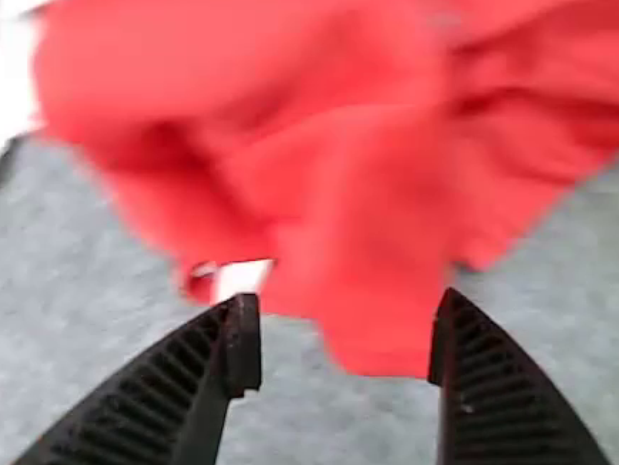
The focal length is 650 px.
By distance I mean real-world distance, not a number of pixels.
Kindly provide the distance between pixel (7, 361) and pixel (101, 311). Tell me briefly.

Straight line: 1.6 inches.

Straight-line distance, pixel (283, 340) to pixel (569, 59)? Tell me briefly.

Roughly 5.1 inches.

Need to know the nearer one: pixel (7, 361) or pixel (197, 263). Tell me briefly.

Pixel (197, 263), I think.

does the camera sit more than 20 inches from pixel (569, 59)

no

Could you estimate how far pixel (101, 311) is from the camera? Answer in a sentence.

It's about 9.0 inches away.

